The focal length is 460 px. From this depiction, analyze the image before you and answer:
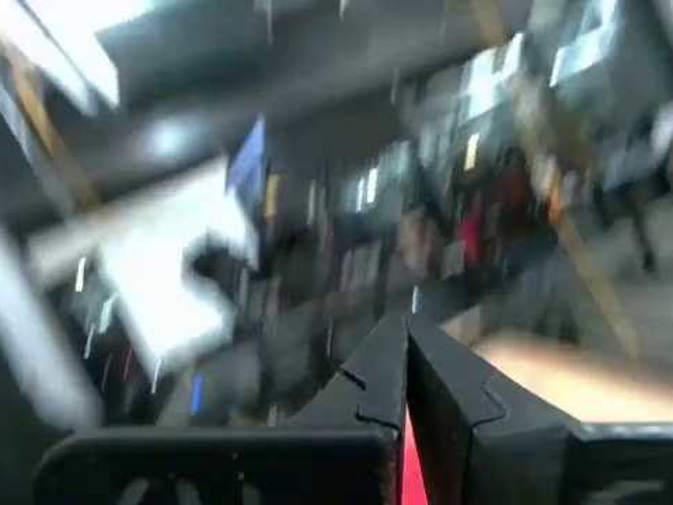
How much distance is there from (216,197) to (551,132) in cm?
271.1

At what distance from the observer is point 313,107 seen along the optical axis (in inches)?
133.33

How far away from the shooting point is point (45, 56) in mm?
2911

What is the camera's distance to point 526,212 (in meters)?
3.522

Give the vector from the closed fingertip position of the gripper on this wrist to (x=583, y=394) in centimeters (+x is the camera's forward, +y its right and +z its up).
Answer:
(42.3, 28.3, -15.4)

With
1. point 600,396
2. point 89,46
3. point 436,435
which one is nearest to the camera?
point 436,435

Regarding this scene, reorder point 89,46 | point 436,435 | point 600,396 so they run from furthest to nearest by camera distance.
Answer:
point 89,46, point 600,396, point 436,435

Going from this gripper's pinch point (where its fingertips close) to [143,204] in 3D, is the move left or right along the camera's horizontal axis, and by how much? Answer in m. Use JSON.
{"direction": "left", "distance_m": 1.337}

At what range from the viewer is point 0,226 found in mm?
3072

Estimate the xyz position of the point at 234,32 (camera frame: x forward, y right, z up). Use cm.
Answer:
(335.3, -73.4, 159.6)

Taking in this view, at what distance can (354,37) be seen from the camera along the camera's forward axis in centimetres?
346.6

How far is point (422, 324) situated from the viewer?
0.315 ft

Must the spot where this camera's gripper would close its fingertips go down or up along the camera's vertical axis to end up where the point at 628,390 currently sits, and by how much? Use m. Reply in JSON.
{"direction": "down", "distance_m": 0.142}

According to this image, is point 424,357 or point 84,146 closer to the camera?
point 424,357

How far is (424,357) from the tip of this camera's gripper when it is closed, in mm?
27

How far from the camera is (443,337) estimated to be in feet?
0.288

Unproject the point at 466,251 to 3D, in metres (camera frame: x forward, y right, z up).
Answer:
(3.430, 0.996, 0.005)

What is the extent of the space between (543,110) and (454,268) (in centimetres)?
154.2

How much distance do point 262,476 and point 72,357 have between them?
358.8cm

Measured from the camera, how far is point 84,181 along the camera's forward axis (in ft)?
10.368

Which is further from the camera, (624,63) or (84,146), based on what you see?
(624,63)

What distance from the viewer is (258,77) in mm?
3357

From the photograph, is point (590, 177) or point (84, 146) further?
point (590, 177)

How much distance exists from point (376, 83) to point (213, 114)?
1226mm

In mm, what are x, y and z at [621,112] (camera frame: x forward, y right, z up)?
(3739, 2451, 1200)

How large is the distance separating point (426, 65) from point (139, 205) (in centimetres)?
237.4

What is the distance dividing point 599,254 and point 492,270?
1.107 meters
